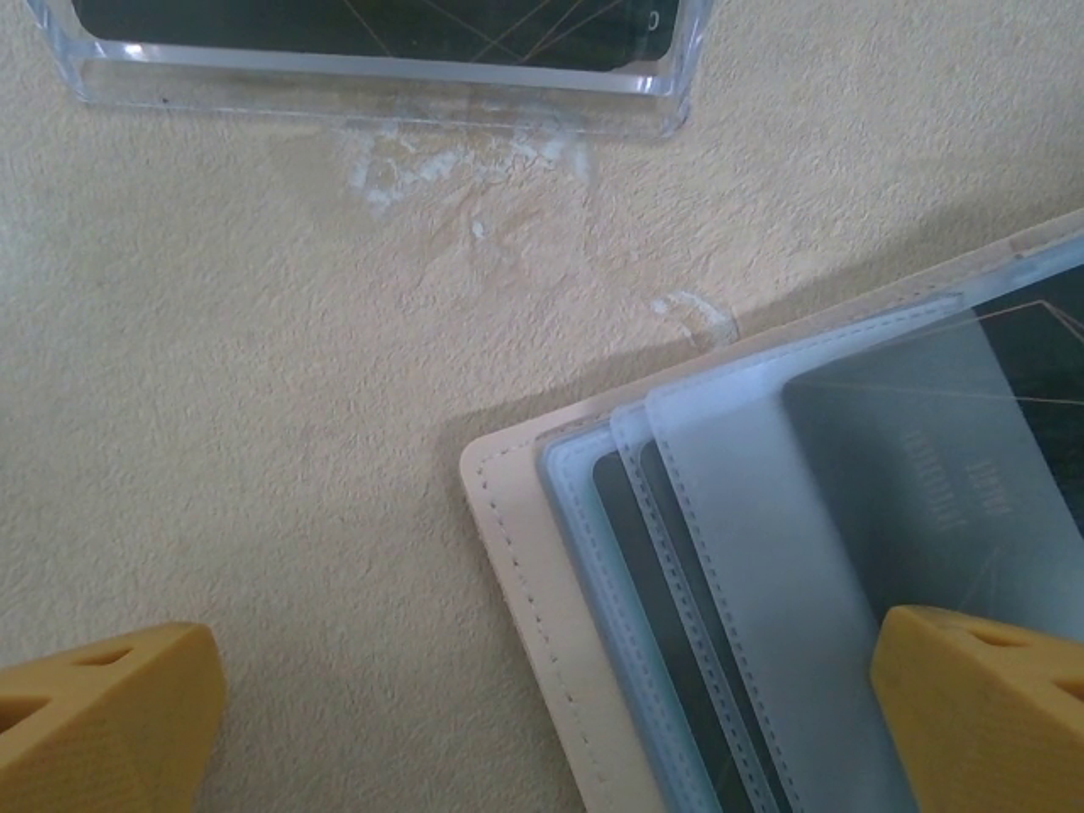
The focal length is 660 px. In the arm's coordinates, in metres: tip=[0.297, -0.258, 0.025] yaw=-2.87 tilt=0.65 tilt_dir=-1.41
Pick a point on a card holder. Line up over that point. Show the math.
Card holder: at (712, 510)
Going straight down, the gripper lands at: (536, 634)
Gap right in the picture ≈ 0.025 m
Gap up in the picture ≈ 0.019 m
Picture right, in the arm's axes = (cos(yaw), sin(yaw)) = (cos(-2.87), sin(-2.87)) = (-0.963, -0.268)
Picture up, in the arm's axes = (-sin(yaw), cos(yaw)) = (0.268, -0.963)
Move = gap right * picture right + gap up * picture up = 0.025 * (-0.963, -0.268) + 0.019 * (0.268, -0.963) = (-0.019, -0.025) m
Target = tip + move = (0.297, -0.258) + (-0.019, -0.025) = (0.278, -0.283) m
Distance to move = sqrt((-0.019)^2 + (-0.025)^2) = 0.031 m
Lined up before the move (within 0.02 m)? 0.031 >= 0.02, so no
